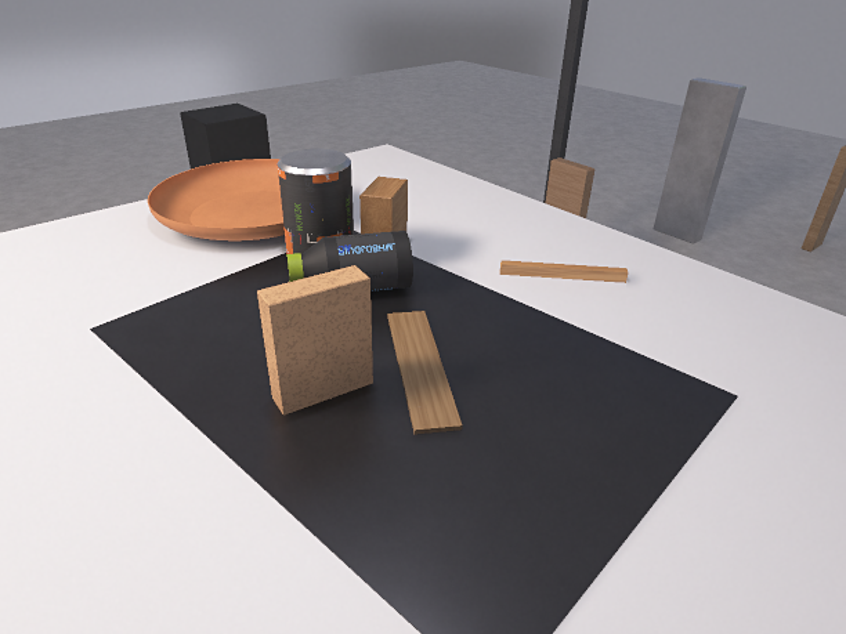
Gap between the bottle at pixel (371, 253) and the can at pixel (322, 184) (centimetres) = 1.5
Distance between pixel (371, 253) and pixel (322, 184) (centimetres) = 8.7
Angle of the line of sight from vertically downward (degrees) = 58
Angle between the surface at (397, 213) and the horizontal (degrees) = 90
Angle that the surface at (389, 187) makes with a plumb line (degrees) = 89
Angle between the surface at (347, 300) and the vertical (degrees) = 0
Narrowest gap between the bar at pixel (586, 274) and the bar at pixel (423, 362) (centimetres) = 11.7
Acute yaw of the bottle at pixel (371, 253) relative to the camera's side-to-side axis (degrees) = 14
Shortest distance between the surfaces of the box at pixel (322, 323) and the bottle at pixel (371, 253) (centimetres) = 10.4
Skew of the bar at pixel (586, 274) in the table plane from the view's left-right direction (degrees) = 6
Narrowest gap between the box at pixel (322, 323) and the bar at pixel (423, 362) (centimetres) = 2.3
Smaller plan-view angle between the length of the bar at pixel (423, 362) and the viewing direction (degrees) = 11
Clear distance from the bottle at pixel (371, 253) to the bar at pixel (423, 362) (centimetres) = 3.5
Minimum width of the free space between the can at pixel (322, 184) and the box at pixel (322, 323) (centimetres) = 17.5
